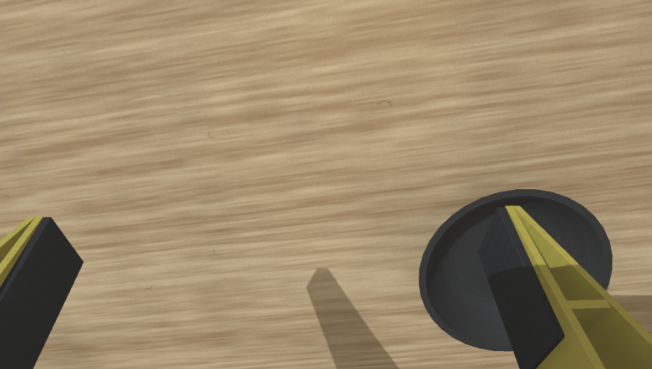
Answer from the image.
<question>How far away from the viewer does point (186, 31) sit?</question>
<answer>17 cm</answer>
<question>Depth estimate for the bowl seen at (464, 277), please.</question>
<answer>19 cm</answer>
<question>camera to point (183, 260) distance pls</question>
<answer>20 cm</answer>
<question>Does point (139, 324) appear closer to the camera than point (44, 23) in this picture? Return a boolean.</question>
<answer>false</answer>
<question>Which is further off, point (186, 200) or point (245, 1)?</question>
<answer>point (186, 200)</answer>
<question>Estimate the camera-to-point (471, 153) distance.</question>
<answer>18 cm</answer>
